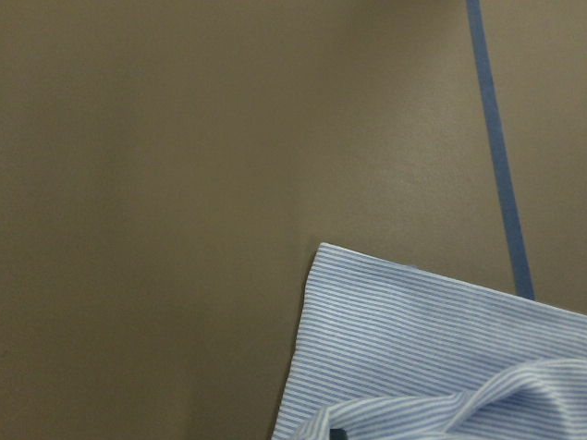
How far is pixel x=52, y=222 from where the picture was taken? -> ~22.4 centimetres
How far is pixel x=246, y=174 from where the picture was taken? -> ~24.3 centimetres
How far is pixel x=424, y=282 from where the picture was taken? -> ~22.5 centimetres
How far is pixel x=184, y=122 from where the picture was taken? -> ~25.1 centimetres
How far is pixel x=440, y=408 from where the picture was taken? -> ~19.5 centimetres
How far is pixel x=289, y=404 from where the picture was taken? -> ~20.0 centimetres
